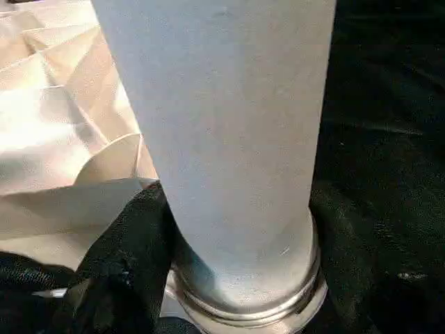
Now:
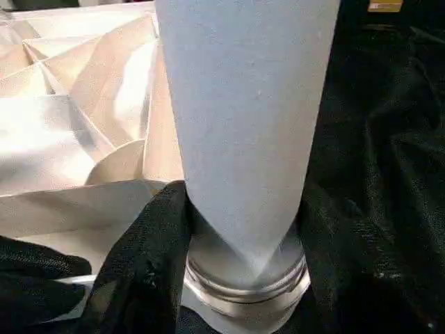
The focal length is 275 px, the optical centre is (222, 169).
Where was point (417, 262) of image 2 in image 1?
out of view
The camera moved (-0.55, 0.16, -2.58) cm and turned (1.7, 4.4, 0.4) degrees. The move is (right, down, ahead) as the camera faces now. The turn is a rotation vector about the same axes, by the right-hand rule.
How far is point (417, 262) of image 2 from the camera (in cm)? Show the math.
Match in image 1: out of view, so can't triangulate
Depth by eye ≈ 17.3 cm
